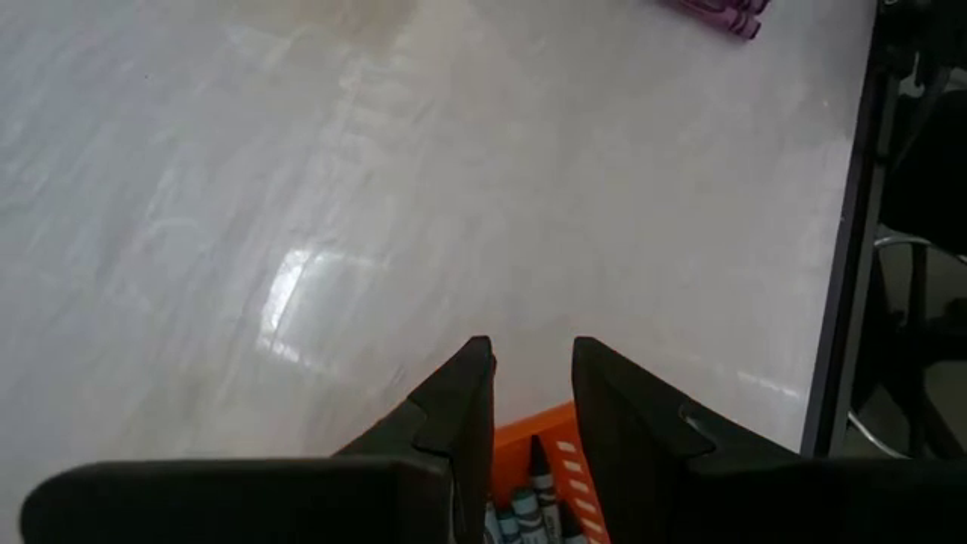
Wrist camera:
1. How much up or down, in end-effector terms, separates the jaws' aim from the orange tray at (546, 481)?
Around 6.7 centimetres down, I think.
2. What's the camera depth reading for the orange tray at (546, 481)?
Roughly 16.7 centimetres.
3. How far left/right must the TCP travel to sit in line with the orange tray at (546, 481)?
About 1.0 centimetres to the right, I think.
